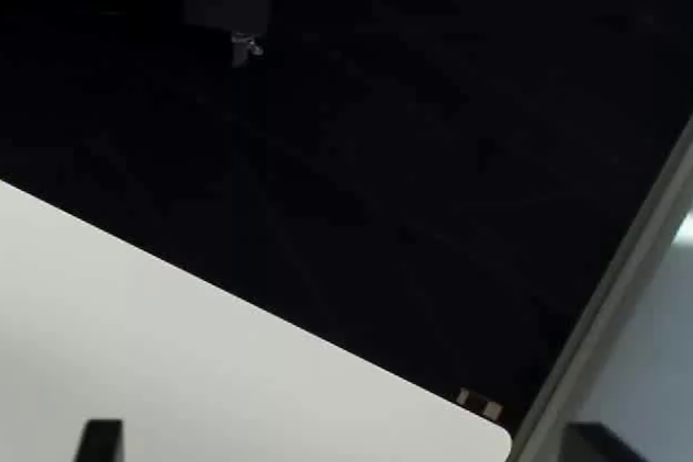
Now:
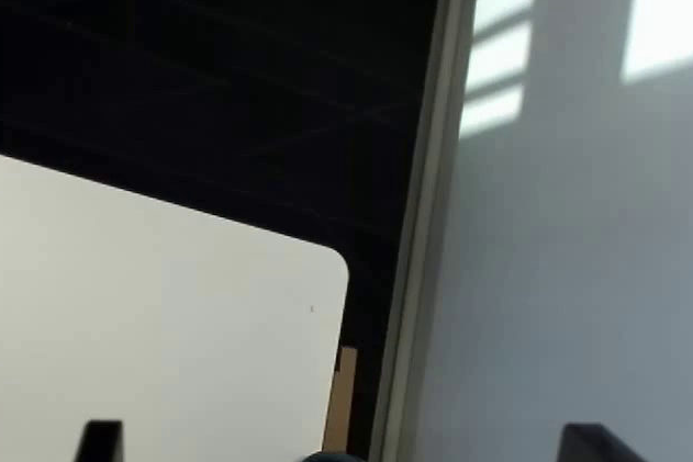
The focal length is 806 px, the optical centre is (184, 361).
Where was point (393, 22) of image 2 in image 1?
[648, 111]
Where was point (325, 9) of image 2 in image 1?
[583, 86]
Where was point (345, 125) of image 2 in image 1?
[563, 201]
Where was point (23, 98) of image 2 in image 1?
[276, 116]
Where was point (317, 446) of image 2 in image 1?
out of view
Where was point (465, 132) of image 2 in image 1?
[680, 240]
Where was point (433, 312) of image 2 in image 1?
[586, 398]
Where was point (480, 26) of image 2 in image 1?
out of view
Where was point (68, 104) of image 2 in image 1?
[313, 130]
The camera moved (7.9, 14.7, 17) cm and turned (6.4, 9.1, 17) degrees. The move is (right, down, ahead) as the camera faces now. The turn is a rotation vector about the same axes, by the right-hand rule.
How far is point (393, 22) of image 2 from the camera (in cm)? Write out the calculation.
In image 1: (648, 111)
Lens distortion: small
With the camera's turn undone = (648, 111) rotated by (-6.4, -9.1, -17) degrees = (411, 125)
Parallax in y = 125 - 22 = 103 px
Pixels from centre = 125 - 361 = -236 px
Depth = (focal length * move down - pixels from centre * move ahead) / parallax = (806 * 14.7 - (-236) * 17) / 103 = (11848.2 - (-4012)) / 103 = 15860.2 / 103 = 154.0 cm
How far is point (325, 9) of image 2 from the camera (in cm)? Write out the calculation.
In image 1: (583, 86)
Lens distortion: small
With the camera's turn undone = (583, 86) rotated by (-6.4, -9.1, -17) degrees = (350, 118)
Parallax in y = 118 - 9 = 109 px
Pixels from centre = 118 - 361 = -243 px
Depth = (focal length * move down - pixels from centre * move ahead) / parallax = (806 * 14.7 - (-243) * 17) / 109 = (11848.2 - (-4131)) / 109 = 15979.2 / 109 = 146.6 cm
